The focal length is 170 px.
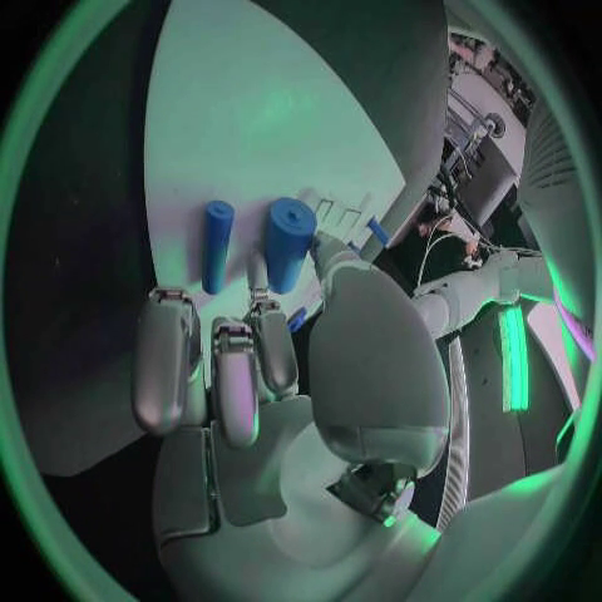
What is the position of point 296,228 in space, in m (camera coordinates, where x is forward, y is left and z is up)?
(0.101, 0.000, 0.036)

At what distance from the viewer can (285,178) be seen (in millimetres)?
100

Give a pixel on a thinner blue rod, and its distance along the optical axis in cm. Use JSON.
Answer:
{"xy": [217, 245], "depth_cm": 8.2}

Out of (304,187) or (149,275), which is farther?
(304,187)

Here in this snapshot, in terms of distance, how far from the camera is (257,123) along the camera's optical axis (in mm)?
64

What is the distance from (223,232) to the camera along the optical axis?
7.9cm

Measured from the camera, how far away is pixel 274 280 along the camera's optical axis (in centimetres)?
13.4

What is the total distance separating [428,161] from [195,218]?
484 mm

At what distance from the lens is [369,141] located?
0.121m

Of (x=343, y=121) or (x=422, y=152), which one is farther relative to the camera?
(x=422, y=152)

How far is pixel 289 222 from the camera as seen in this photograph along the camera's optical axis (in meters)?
0.101

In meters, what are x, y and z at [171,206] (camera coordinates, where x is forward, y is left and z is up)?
(0.062, 0.060, 0.036)

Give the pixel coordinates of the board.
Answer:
(276, 102)

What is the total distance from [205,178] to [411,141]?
27.6cm

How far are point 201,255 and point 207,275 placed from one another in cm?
1.2

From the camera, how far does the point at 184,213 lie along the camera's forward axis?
2.76 inches

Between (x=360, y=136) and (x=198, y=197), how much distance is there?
13.2 centimetres

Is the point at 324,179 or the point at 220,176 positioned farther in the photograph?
the point at 324,179

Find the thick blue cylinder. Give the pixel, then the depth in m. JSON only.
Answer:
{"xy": [290, 245], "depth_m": 0.105}

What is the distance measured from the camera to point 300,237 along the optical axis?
10.1 centimetres
